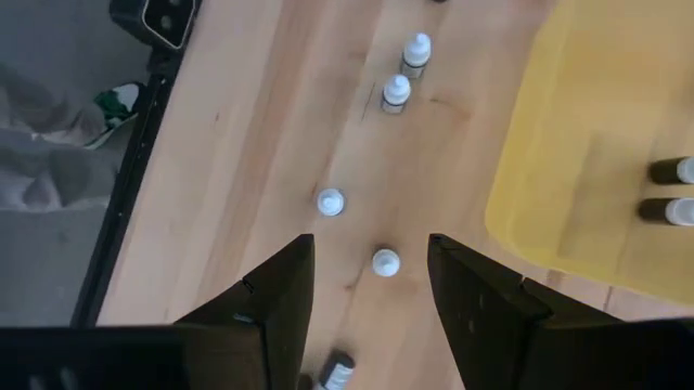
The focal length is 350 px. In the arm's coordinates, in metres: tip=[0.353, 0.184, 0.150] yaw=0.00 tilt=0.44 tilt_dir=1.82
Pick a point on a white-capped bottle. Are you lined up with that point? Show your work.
White-capped bottle: pixel (385, 261)
Where the gripper would land: (382, 232)
Gap right in the image: about 0.002 m
Gap up in the image: about -0.017 m
Image right, in the arm's axes = (cos(yaw), sin(yaw)) = (cos(0.00), sin(0.00)) = (1.000, 0.000)
Image up, in the arm's axes = (-sin(yaw), cos(yaw)) = (0.000, 1.000)
Move = gap right * image right + gap up * image up = 0.002 * (1.000, 0.000) + (-0.017) * (0.000, 1.000) = (0.002, -0.017) m
Goal = tip + move = (0.353, 0.184) + (0.002, -0.017) = (0.355, 0.167) m
Distance to move = sqrt(0.002^2 + (-0.017)^2) = 0.017 m
Lined up (within 0.02 m)? 0.017 < 0.02, so yes
